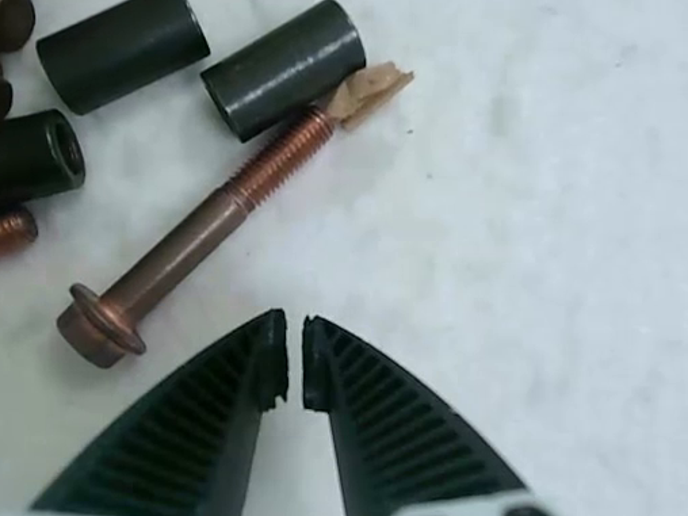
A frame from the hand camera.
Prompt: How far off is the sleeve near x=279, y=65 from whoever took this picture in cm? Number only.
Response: 13.7

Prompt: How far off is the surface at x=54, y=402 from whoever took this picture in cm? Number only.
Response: 14.2

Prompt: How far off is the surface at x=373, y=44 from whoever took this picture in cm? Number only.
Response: 15.6

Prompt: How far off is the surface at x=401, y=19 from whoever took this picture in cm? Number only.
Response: 15.7

